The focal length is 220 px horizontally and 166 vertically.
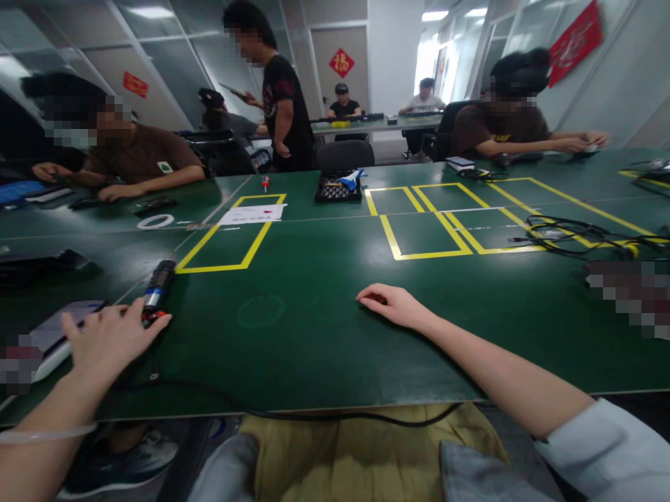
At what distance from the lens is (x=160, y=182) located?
1.191m

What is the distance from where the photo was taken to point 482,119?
44.62 inches

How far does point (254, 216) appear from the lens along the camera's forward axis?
83.2 cm

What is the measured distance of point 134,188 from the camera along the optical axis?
46.29 inches

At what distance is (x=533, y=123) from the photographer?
1.134 metres

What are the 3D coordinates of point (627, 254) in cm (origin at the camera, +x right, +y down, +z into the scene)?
(65.0, 1.0, 42.5)

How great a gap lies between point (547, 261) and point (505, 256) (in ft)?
0.287

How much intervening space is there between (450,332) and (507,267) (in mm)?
310

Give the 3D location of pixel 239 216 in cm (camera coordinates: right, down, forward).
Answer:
(-34.0, -16.5, 84.8)

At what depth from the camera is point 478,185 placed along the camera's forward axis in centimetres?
88.6

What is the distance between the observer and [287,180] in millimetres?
1169

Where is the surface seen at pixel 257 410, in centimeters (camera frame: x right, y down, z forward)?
(-10.0, 27.9, 29.8)

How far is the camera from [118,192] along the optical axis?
3.715 ft

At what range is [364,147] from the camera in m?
1.644

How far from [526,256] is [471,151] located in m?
1.123

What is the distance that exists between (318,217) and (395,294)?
0.513 metres
